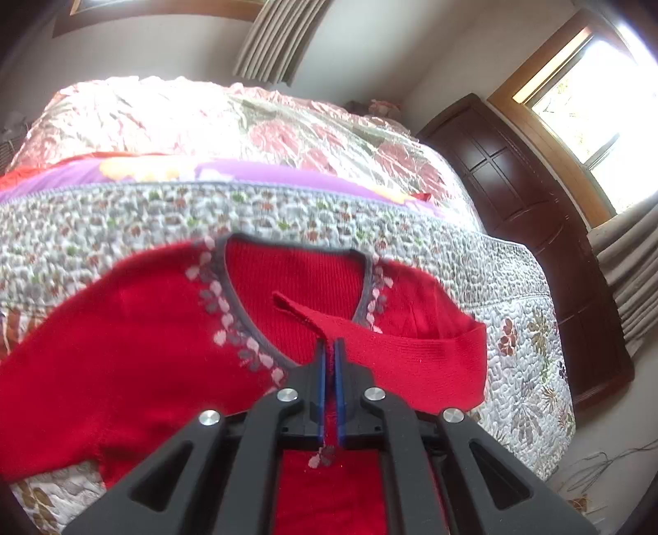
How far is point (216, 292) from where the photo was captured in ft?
0.671

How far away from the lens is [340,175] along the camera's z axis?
75.4cm

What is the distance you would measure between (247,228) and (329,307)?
0.369 ft

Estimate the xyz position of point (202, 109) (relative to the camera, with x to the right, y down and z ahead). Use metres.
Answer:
(-0.423, -0.572, 0.624)

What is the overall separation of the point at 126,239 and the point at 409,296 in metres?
0.315

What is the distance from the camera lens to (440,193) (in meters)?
0.858

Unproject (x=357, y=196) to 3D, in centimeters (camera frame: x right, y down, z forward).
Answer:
(3.6, -10.8, 31.2)

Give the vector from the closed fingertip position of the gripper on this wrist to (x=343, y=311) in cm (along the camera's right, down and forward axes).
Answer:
(1.5, -0.3, 12.6)

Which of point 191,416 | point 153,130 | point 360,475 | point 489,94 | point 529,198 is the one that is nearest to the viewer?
point 191,416

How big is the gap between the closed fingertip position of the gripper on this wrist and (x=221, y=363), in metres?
0.112

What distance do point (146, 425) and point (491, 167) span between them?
1.409 meters

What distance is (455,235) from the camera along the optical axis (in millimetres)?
382

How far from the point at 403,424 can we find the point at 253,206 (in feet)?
0.785

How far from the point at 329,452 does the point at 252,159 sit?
2.258 feet

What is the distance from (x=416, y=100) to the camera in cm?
136.0

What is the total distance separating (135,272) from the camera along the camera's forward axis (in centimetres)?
17.4

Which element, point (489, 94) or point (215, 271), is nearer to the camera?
point (215, 271)

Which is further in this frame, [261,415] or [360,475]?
[360,475]

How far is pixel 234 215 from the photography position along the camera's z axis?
0.763ft

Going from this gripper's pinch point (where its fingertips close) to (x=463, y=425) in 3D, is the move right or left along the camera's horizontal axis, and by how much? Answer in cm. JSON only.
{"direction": "right", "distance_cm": 4.1}

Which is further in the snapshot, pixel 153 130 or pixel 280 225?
pixel 153 130

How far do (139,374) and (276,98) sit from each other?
3.380ft

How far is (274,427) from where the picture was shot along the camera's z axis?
6.2 centimetres

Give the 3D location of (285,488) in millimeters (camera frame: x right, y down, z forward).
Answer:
(-37, 176, 158)

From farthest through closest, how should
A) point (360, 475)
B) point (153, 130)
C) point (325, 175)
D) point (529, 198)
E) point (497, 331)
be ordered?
point (529, 198) → point (153, 130) → point (497, 331) → point (325, 175) → point (360, 475)

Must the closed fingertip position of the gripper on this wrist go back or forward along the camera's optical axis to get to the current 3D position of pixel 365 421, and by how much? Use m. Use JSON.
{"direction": "back", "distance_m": 0.061}

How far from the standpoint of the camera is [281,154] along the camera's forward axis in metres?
0.689
